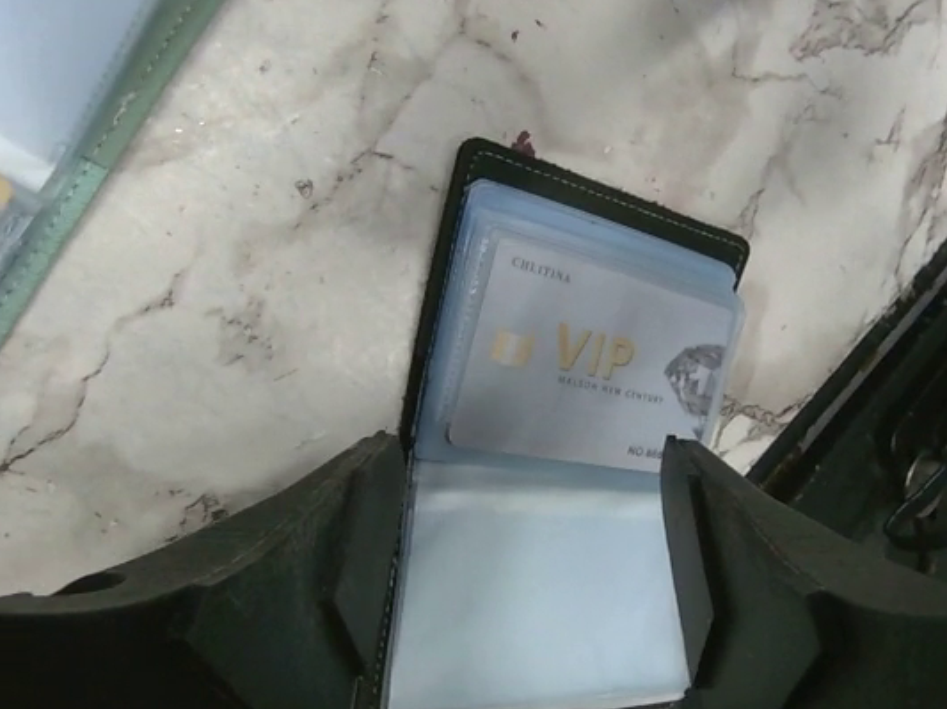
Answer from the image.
> Estimate from the photo: is the card holder at x=526, y=617 more than 30mm from the gripper's fingertips in a straight line?
Yes.
> Along the horizontal axis, is the credit card to the left of the gripper?
No.
> Quick check: if the gripper pushes 19mm straight ahead, do the fingertips go beyond the credit card?
No.
> To be placed on the card holder at x=526, y=617, does the credit card have to go down or up in the frame?
down
